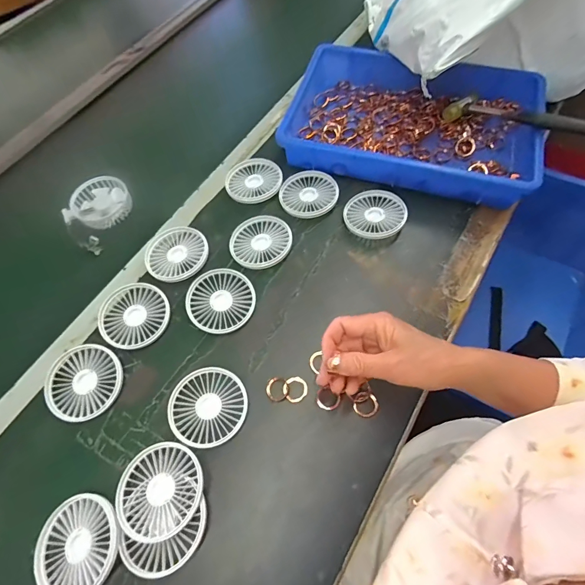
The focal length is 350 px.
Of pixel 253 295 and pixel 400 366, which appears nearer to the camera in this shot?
pixel 400 366

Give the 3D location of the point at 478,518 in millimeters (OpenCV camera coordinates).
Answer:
(135, 164, 256)

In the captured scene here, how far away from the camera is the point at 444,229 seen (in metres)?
0.508

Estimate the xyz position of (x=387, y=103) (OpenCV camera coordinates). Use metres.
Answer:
(0.163, -0.325, 0.607)

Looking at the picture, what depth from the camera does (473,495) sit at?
0.883ft

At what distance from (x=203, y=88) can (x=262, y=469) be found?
0.966 m

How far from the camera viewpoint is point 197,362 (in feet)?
1.442

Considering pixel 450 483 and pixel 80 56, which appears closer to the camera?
pixel 450 483

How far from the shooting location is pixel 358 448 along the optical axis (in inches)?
15.47

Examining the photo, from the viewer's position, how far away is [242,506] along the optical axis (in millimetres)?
373

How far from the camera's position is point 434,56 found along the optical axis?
1.593 ft

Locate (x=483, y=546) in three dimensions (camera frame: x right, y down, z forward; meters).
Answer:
(0.130, 0.172, 0.239)

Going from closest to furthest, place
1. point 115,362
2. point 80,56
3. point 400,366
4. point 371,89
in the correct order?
point 400,366 < point 115,362 < point 371,89 < point 80,56

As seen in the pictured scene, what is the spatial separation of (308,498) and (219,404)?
5.46 inches

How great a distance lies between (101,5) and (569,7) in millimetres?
1411

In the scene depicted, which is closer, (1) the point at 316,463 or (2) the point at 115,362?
(1) the point at 316,463

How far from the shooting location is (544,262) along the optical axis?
0.895 meters

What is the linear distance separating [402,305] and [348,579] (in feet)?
1.029

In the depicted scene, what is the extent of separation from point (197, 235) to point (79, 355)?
21.5 cm

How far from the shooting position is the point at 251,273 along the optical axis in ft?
1.592

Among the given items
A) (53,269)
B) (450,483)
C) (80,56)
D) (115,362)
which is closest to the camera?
(450,483)

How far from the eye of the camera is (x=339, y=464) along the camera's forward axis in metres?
0.388

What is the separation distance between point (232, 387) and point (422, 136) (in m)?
0.482
